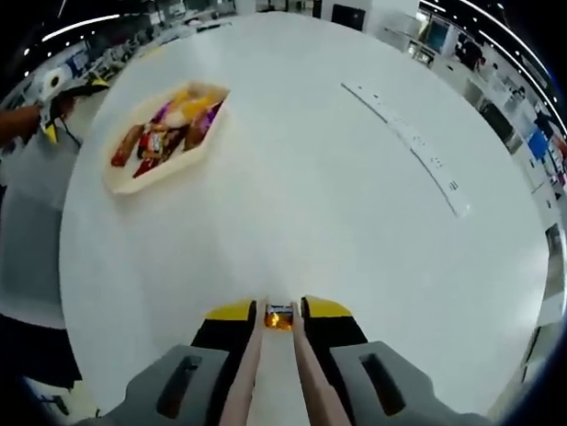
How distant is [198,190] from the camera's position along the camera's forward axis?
190mm

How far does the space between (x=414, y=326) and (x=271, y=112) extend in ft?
1.002

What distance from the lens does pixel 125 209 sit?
0.180 metres

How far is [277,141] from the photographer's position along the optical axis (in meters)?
0.219

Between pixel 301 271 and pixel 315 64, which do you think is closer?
pixel 301 271

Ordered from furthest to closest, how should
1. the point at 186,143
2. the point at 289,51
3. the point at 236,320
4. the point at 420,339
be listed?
the point at 289,51 → the point at 186,143 → the point at 420,339 → the point at 236,320

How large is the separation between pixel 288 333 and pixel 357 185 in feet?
0.515

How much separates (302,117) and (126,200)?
0.840 ft

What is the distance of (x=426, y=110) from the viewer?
0.281 metres

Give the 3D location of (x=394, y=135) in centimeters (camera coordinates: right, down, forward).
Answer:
(16.1, -11.2, 23.3)

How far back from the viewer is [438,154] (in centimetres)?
22.4

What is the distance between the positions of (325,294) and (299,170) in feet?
0.410

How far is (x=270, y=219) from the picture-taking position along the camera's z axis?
17.7 centimetres

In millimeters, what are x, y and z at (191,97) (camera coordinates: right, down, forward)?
(-142, -181, 240)

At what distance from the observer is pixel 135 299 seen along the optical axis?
0.452 ft

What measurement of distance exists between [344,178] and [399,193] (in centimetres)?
6.8

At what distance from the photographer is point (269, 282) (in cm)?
15.3

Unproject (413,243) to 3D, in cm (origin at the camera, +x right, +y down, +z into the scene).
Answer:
(13.3, 3.1, 16.6)

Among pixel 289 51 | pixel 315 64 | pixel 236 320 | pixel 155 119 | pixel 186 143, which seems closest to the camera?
pixel 236 320

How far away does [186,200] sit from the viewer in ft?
0.608

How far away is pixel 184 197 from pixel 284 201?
106 mm

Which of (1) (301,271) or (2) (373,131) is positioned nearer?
(1) (301,271)
